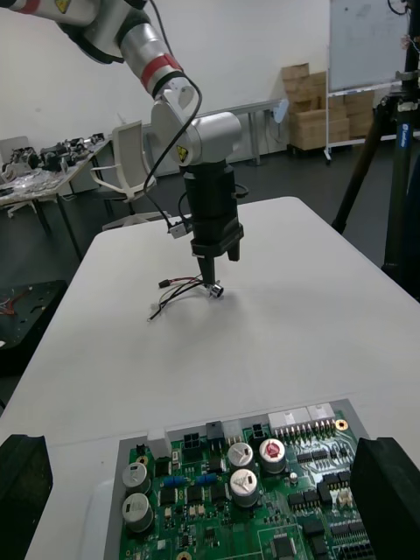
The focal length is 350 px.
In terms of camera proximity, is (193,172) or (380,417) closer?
(380,417)

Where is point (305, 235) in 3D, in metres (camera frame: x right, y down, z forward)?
(0.266, -0.119, 0.908)

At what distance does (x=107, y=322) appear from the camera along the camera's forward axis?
71.0cm

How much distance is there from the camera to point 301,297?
667 mm

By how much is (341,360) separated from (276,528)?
0.340 meters

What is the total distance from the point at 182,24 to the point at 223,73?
0.716 metres

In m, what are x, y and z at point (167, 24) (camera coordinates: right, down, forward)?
(-0.449, -3.069, 4.059)

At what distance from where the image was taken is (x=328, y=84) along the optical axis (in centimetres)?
397.9

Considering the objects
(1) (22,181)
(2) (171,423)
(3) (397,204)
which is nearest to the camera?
(2) (171,423)

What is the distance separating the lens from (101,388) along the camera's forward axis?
1.777 feet

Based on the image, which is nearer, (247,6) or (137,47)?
(137,47)

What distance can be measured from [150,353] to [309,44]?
194.81 inches

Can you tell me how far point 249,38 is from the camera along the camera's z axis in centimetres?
415.7

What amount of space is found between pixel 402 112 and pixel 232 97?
4046mm

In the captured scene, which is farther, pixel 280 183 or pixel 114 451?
pixel 280 183

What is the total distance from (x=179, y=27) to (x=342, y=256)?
176.99 inches

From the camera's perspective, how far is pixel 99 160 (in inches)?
168.89

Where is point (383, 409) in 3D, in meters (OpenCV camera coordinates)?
(0.221, 0.159, 0.423)

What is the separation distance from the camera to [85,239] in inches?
132.47

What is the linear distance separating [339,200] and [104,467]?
3.222m

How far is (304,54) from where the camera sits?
427.1 centimetres

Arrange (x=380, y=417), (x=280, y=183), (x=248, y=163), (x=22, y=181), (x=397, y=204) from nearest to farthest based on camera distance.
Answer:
(x=380, y=417) < (x=397, y=204) < (x=22, y=181) < (x=280, y=183) < (x=248, y=163)

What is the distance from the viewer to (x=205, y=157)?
0.546m
